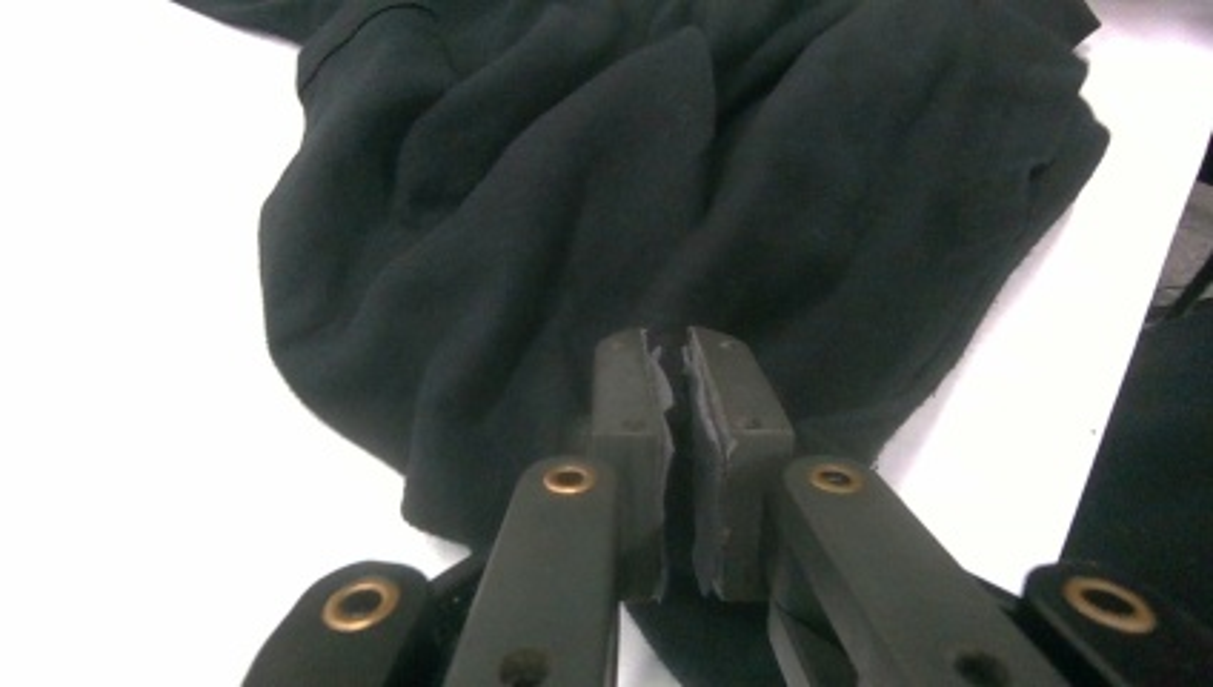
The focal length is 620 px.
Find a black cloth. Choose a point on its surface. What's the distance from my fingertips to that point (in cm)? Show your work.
Where the fingertips would meet: pixel (664, 378), depth ~ 11.2 cm
Black cloth: pixel (782, 173), depth ~ 15.8 cm
Ahead = object depth - fingertip depth = 15.8 - 11.2 = 4.6 cm
Right of the fingertips ~ 3.5 cm
Down from the fingertips ~ -5.0 cm
Straight-line distance = sqrt(ahead**2 + right**2 + down**2) = sqrt(4.6**2 + 3.5**2 + (-5.0)**2) = 7.6 cm
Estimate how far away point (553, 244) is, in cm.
14.8
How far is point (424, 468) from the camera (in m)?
0.119
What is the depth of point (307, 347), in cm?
14.4
